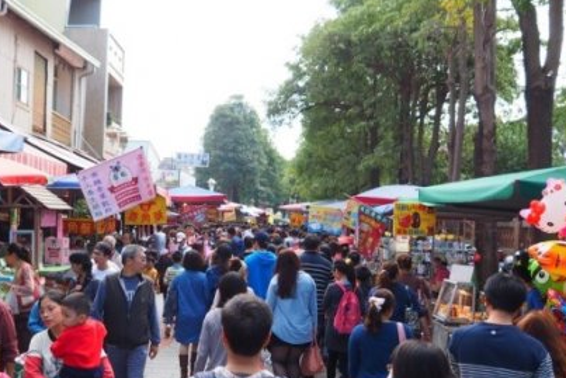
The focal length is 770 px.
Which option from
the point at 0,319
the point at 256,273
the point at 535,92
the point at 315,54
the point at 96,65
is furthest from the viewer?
the point at 315,54

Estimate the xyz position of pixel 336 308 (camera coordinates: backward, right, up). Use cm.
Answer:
(-941, 63, -144)

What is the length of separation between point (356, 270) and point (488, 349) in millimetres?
4976

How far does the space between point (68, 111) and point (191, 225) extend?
6.88 meters

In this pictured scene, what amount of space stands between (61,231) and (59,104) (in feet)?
28.2

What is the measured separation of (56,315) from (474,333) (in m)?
2.53

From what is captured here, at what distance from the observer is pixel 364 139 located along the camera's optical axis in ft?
121

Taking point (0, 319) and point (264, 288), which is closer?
point (0, 319)

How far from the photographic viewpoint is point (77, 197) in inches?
702

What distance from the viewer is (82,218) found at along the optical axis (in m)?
18.4

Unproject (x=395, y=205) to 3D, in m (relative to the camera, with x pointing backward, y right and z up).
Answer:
(-14.37, 2.00, -0.32)

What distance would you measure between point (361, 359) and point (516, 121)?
28474 millimetres

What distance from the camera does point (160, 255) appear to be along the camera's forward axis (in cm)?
1865

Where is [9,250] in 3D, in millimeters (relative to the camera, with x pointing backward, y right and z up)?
(-9265, -3407, -765)

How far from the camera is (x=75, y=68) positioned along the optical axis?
24.3 metres

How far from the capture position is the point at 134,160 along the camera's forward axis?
927 centimetres

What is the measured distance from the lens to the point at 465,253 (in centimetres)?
1539

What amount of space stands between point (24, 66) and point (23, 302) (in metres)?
12.4

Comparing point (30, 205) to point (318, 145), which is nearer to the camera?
point (30, 205)

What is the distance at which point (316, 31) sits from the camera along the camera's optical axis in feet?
112

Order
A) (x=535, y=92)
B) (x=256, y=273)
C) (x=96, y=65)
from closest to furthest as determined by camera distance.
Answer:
(x=256, y=273)
(x=535, y=92)
(x=96, y=65)

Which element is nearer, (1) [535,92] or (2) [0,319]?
(2) [0,319]

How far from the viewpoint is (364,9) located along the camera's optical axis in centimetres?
3177
